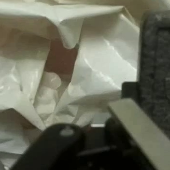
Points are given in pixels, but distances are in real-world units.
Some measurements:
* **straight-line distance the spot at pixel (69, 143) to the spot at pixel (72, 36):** 7 inches.
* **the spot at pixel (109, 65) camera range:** 12 inches.
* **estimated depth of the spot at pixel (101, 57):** 12 inches.
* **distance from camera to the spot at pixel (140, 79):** 6 inches.
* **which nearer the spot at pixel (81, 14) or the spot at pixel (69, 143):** The spot at pixel (69, 143).
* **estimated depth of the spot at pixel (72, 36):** 11 inches.
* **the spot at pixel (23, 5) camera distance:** 11 inches.
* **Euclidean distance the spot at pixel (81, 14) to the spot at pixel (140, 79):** 5 inches.
